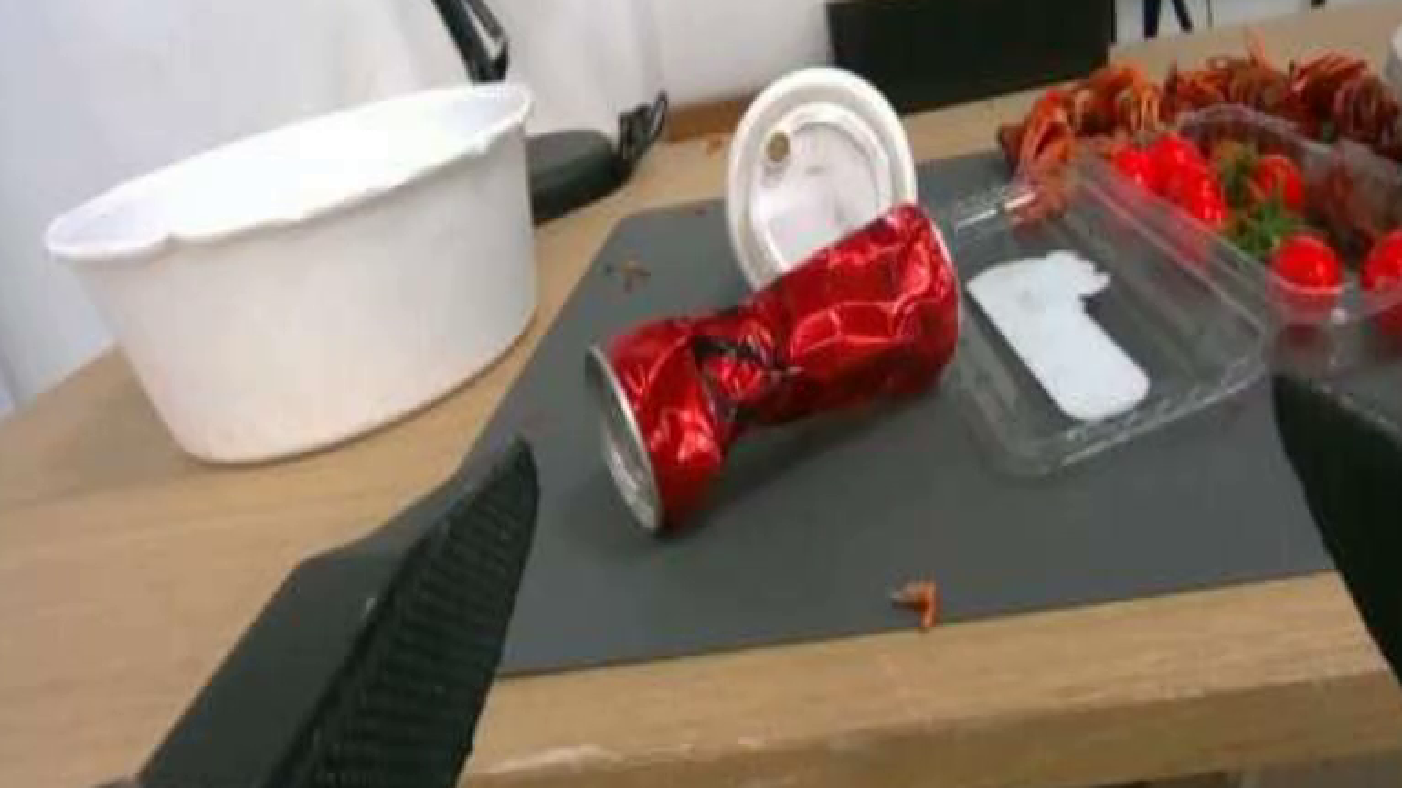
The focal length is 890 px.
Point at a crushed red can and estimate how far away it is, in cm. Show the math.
Location: (854, 328)
Edge pixels: (603, 452), (955, 276)
Span in the image = sqrt((955 - 603)^2 + (452 - 276)^2) = 394 px
Actual span: about 13.6 cm
Depth = focal length * actual span / span in the image = 890 * 13.6 / 394 = 30.7 cm
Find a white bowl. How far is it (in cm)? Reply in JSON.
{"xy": [298, 282], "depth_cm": 37.7}
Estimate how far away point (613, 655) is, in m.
0.264
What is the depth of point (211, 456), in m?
0.415
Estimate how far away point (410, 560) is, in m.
0.091
